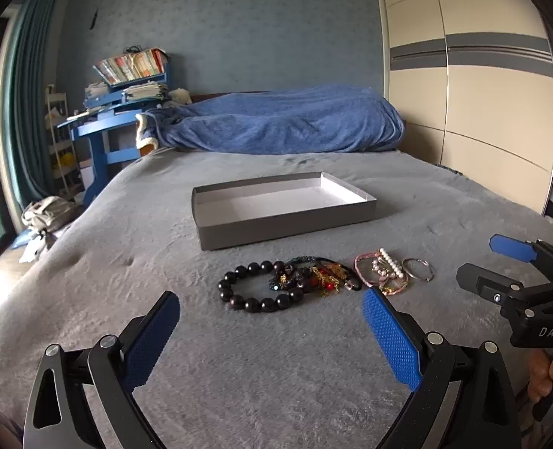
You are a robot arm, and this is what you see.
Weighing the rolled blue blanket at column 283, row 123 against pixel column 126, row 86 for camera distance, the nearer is the rolled blue blanket at column 283, row 123.
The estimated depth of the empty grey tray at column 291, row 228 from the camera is 324 mm.
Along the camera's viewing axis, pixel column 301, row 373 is 145 mm out.
